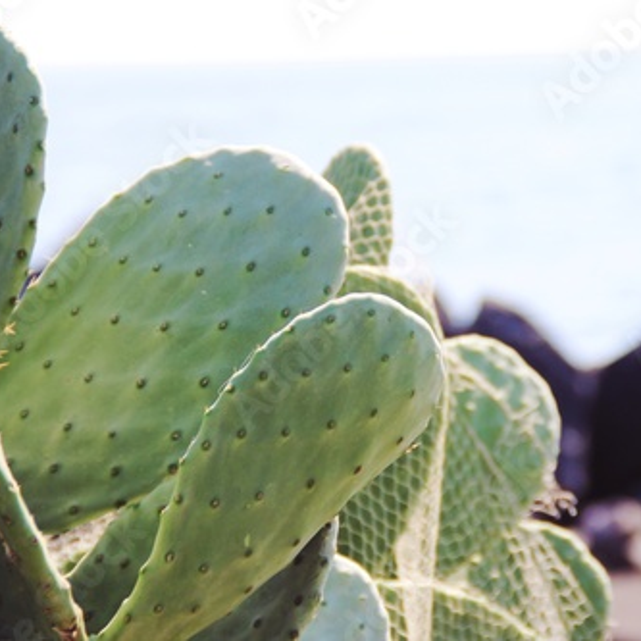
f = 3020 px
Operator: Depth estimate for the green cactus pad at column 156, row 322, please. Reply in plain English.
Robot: The green cactus pad at column 156, row 322 is at a depth of 2.25 meters.
